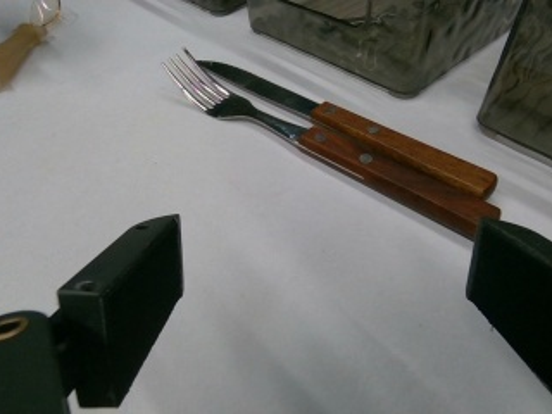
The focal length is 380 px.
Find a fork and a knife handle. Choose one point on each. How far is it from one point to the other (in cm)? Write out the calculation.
Fork: pixel (456, 209), depth ~ 15.2 cm
Knife handle: pixel (464, 176), depth ~ 16.0 cm
Offset across the image ~ 1.6 cm
Depth offset = 16.0 - 15.2 = 0.8 cm
Distance = sqrt(offset across the image**2 + depth offset**2) = sqrt(1.6**2 + 0.8**2) = 1.8 cm
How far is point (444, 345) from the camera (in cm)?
12.6
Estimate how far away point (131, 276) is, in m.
0.072
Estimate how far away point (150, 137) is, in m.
0.212
